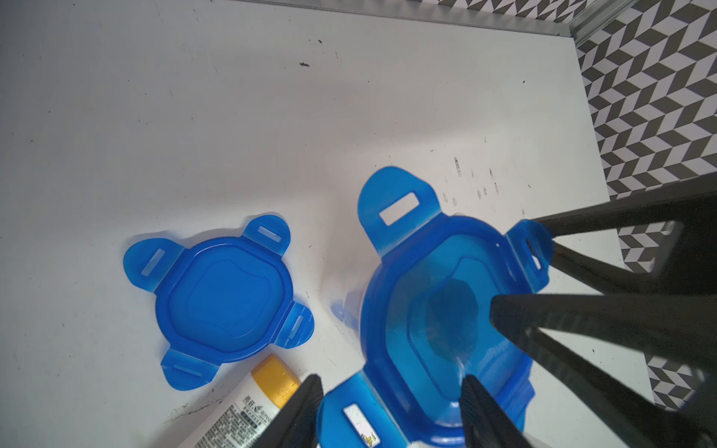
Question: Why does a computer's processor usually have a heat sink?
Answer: It draws heat away from the chip so it doesn't overheat.

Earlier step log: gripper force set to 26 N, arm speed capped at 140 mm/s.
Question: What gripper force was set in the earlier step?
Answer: 26 N

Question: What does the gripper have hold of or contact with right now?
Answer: A blue lid with tabs

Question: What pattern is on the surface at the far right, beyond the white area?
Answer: Grey and white zigzag blocks

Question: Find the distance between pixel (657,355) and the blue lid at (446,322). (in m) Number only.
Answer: 0.062

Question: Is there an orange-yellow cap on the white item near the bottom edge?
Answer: Yes, the white item has an orange-yellow cap.

